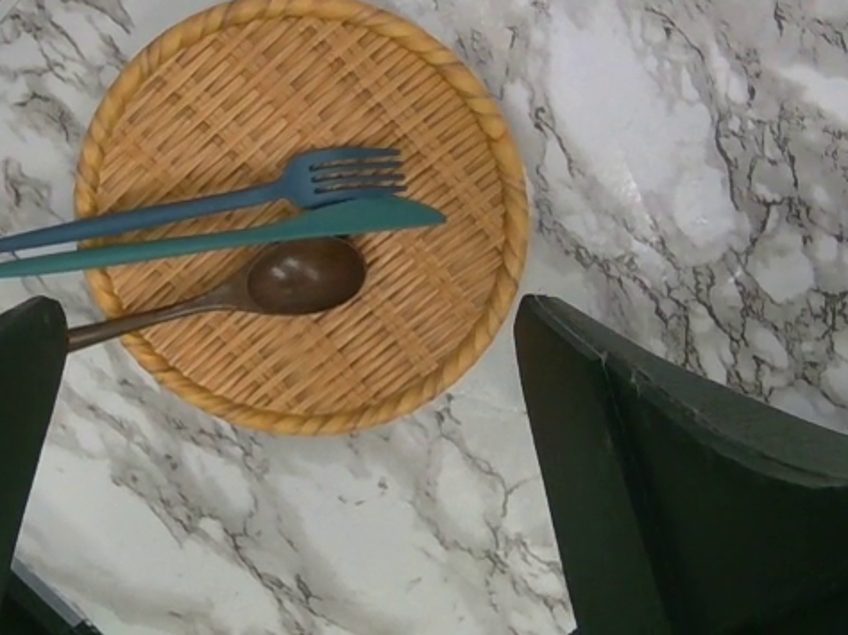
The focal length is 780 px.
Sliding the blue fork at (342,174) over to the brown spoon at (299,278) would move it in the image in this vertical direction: down.
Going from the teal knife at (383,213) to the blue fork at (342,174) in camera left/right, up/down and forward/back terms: 16 mm to the left, 16 mm up and 3 mm forward.
